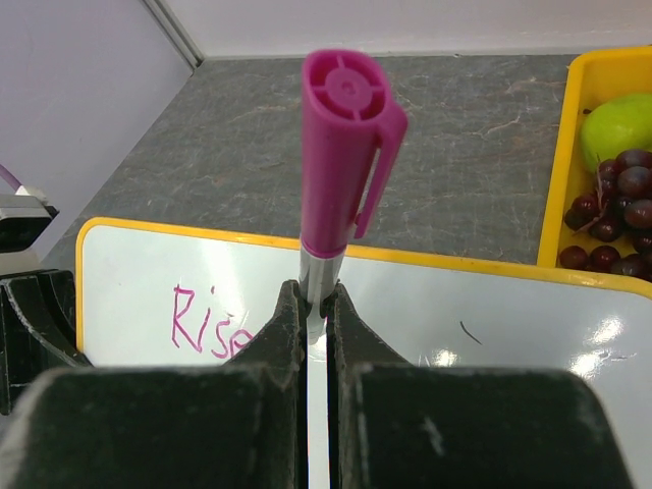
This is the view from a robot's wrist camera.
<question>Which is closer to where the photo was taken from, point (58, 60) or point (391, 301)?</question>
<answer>Point (391, 301).</answer>
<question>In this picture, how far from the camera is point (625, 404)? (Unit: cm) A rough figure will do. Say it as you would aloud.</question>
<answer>Sixteen centimetres.</answer>
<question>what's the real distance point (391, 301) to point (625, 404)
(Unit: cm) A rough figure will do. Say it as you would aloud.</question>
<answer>Ten centimetres.</answer>
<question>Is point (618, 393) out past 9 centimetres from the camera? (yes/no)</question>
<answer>Yes.</answer>
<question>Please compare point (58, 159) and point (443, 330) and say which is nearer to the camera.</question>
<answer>Point (443, 330).</answer>
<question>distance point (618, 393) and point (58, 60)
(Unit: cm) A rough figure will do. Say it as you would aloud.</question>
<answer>Eighty-three centimetres.</answer>
